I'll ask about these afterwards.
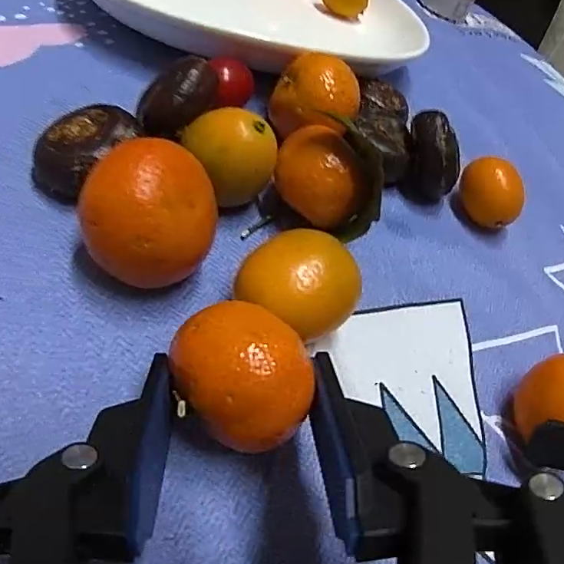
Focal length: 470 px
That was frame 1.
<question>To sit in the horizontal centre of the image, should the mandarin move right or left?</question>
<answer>Right.</answer>
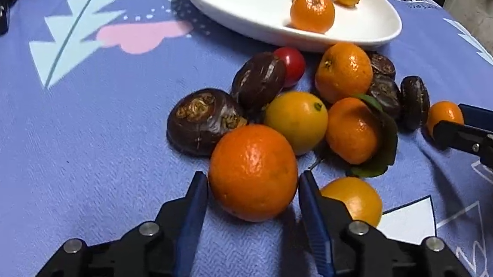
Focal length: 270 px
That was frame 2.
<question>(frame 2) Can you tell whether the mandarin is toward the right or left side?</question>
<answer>Right.</answer>
